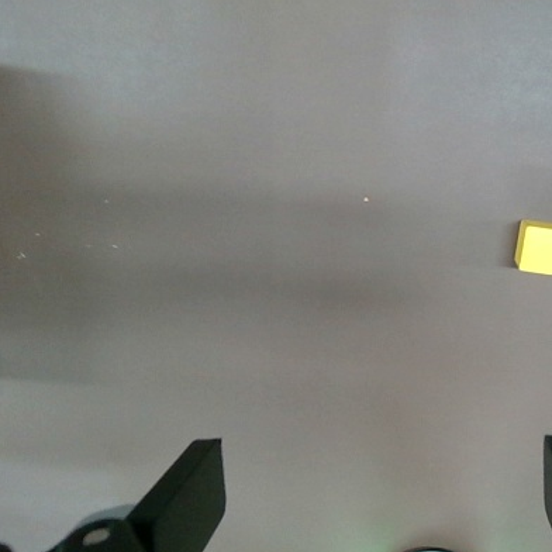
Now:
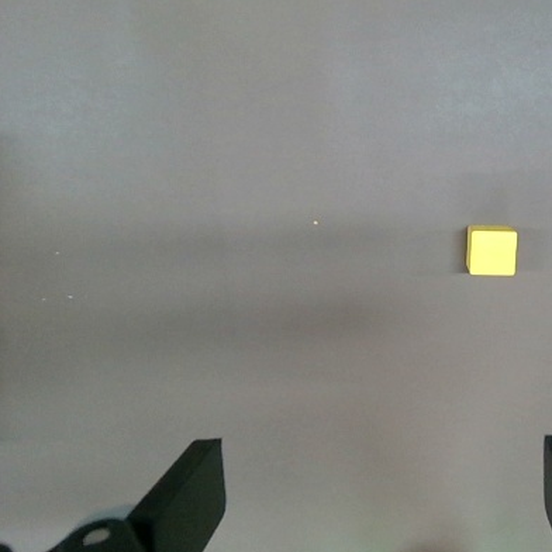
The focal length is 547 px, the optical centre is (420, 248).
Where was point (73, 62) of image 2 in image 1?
[142, 11]
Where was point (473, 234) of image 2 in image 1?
[527, 229]
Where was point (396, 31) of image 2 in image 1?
[472, 11]
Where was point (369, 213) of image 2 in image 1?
[422, 195]
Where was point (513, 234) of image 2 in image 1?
out of view
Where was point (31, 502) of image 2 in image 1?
[58, 441]
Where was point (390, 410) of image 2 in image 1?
[419, 396]
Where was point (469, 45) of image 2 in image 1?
[546, 33]
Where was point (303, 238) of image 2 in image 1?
[352, 213]
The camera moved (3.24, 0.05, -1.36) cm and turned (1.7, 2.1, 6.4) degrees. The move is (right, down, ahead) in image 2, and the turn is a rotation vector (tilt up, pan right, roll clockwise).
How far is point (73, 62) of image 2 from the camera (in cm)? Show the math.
Same point in image 1: (142, 11)
Lens distortion: small
Without the rotation = (142, 11) rotated by (-1.7, -2.1, -6.4) degrees = (95, 59)
Shift in x = 95 − 73 = 22 px
Pixels from centre = 95 − 420 = -325 px
Depth = (focal length × move right − pixels from centre × move ahead) / shift = (547 × 3.24 − (-325) × (-1.36)) / 22 = (1772.28 − 442) / 22 = 1330.28 / 22 = 60.5 cm
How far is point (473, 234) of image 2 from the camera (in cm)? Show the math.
Same point in image 1: (527, 229)
Lens distortion: small
Without the rotation = (527, 229) rotated by (-1.7, -2.1, -6.4) degrees = (504, 235)
Shift in x = 504 − 473 = 31 px
Pixels from centre = 504 − 420 = 84 px
Depth = (focal length × move right − pixels from centre × move ahead) / shift = (547 × 3.24 − 84 × (-1.36)) / 31 = (1772.28 − (-114.24)) / 31 = 1886.52 / 31 = 60.9 cm
